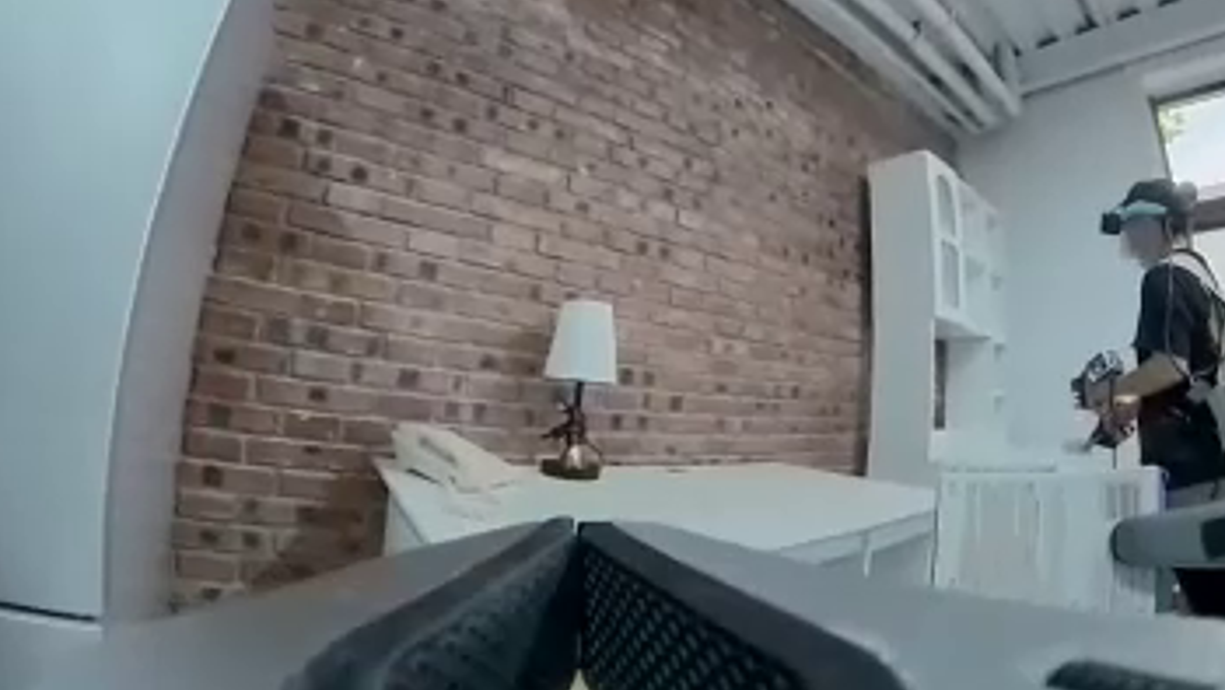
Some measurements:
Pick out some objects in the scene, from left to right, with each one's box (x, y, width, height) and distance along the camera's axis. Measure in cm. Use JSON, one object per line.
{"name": "white telephone", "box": [392, 424, 136, 70], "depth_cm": 86.3}
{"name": "table lamp", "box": [539, 298, 77, 182], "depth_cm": 108.9}
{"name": "white cabinet", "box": [868, 154, 136, 329], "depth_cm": 168.6}

